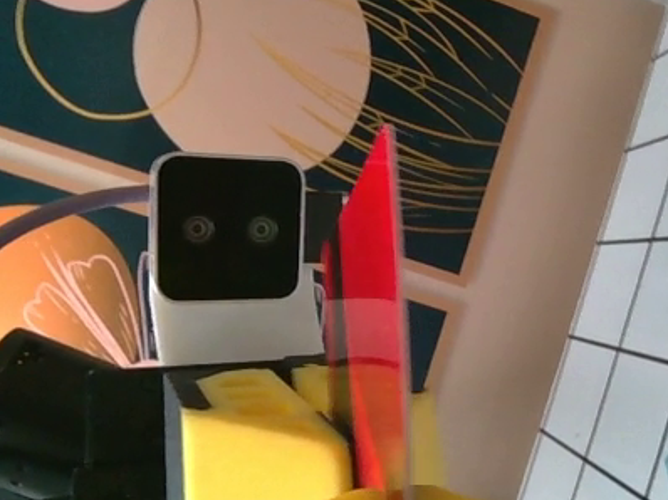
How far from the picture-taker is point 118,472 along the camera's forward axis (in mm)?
174

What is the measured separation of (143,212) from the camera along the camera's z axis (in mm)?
711

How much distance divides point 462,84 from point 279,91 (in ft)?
0.663

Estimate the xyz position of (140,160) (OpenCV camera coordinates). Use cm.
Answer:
(-20.2, -9.3, 71.3)

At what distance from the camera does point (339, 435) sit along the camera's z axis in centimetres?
11.7

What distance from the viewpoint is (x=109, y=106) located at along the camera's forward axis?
0.713m

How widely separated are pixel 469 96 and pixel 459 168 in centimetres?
8.2

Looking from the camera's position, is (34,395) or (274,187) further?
(34,395)

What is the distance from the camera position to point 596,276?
0.643m

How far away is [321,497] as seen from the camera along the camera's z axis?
11.1 centimetres

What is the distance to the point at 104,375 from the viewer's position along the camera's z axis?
17.7 centimetres

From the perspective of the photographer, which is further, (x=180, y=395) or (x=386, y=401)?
(x=180, y=395)

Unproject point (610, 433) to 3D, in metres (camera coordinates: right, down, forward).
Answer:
(0.227, 0.151, 0.523)

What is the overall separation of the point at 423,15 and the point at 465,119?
0.124m

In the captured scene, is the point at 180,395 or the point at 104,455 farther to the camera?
the point at 104,455

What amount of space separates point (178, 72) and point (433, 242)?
32.7cm

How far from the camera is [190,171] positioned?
0.614 feet

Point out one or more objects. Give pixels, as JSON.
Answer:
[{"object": "card", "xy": [376, 321]}]
